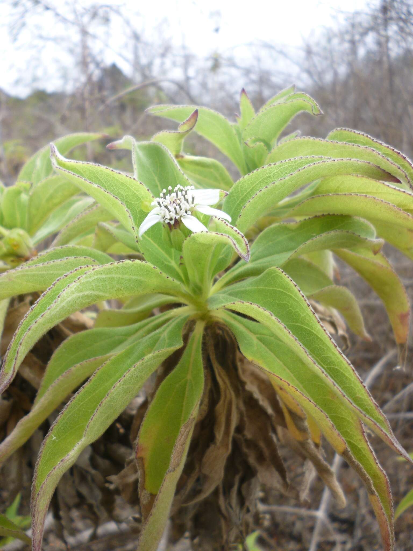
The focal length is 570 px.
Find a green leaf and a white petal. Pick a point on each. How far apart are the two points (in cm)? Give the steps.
Green leaf: pixel (309, 337), depth ≈ 19.3 cm
White petal: pixel (212, 212), depth ≈ 20.8 cm
Offset across the image ≈ 5.4 cm
Depth offset = 20.8 - 19.3 = 1.5 cm
Straight-line distance = √(offset across the image² + depth offset²) = √(5.4² + 1.5²) = 5.6 cm
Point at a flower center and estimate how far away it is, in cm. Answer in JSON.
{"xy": [175, 203], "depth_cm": 21.7}
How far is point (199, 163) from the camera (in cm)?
28.7
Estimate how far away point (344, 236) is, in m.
0.239
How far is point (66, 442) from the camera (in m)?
0.212
